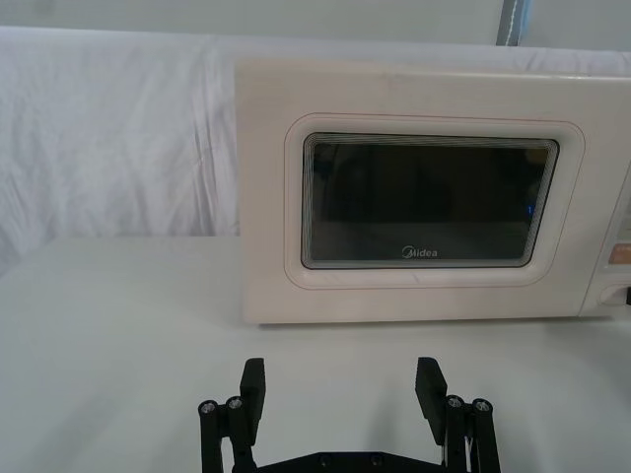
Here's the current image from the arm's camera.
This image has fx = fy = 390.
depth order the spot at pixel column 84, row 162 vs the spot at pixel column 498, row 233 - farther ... spot at pixel column 84, row 162
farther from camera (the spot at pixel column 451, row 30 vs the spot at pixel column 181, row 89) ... spot at pixel column 451, row 30
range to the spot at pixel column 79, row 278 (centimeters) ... 49
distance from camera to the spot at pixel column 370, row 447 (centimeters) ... 28
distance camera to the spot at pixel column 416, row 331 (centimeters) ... 40
